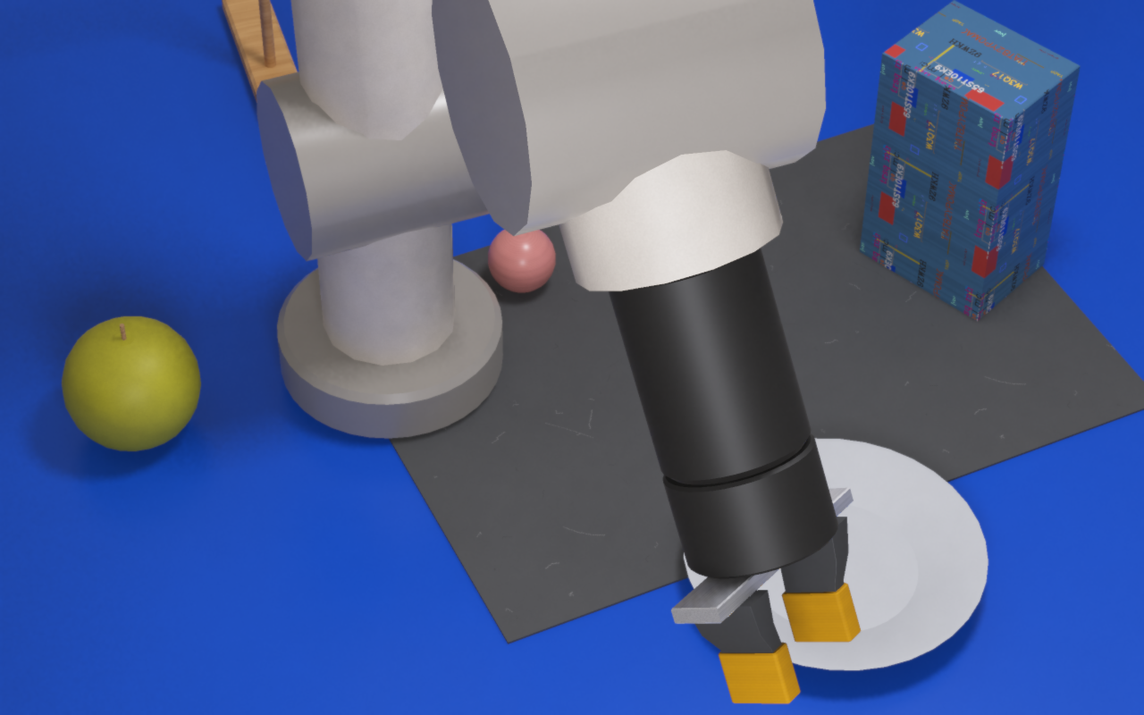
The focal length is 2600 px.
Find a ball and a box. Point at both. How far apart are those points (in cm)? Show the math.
Ball: at (521, 260), depth ≈ 150.1 cm
Box: at (966, 157), depth ≈ 144.5 cm
Difference across the image ≈ 25.5 cm
Depth difference = 150.1 − 144.5 = 5.6 cm
Straight-line distance = √(difference across the image² + depth difference²) = √(25.5² + 5.6²) = 26.1 cm
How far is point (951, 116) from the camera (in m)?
1.44
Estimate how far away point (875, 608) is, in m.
1.36
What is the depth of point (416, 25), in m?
1.29
